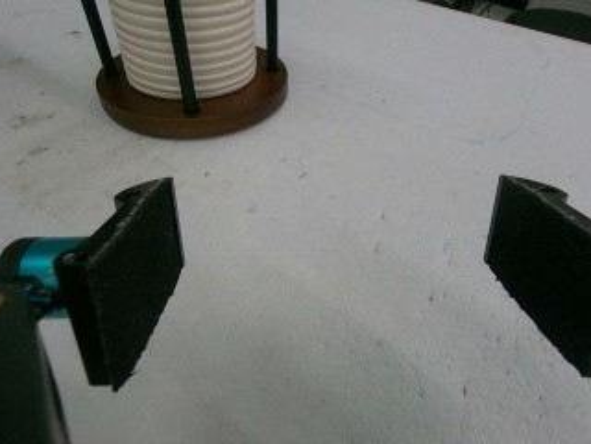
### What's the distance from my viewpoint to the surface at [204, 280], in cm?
14.6 centimetres

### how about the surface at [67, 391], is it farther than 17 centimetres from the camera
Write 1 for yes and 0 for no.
0

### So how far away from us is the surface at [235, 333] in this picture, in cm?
13.2 centimetres

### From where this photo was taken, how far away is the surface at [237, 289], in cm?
14.4 centimetres

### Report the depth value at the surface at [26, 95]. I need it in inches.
9.0 inches

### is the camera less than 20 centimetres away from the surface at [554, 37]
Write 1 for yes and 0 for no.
0

